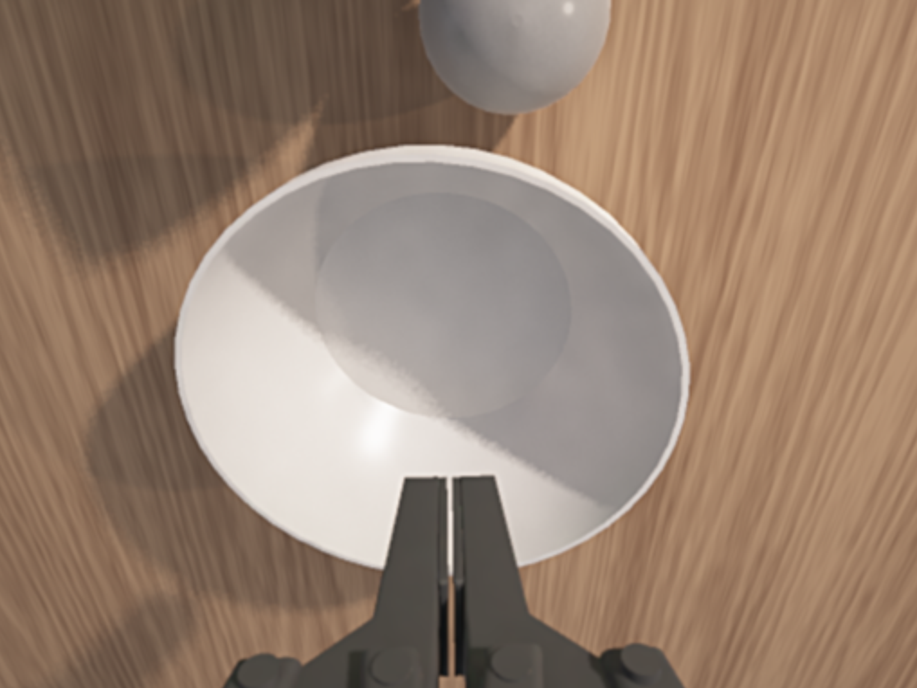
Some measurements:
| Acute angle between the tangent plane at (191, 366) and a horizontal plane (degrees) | 85° |
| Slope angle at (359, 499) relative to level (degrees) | 71° |
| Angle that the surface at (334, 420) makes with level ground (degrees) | 54° |
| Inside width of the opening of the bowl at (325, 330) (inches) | 4.8 inches |
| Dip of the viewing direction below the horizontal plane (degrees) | 58° |
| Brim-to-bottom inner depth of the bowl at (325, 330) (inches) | 1.8 inches |
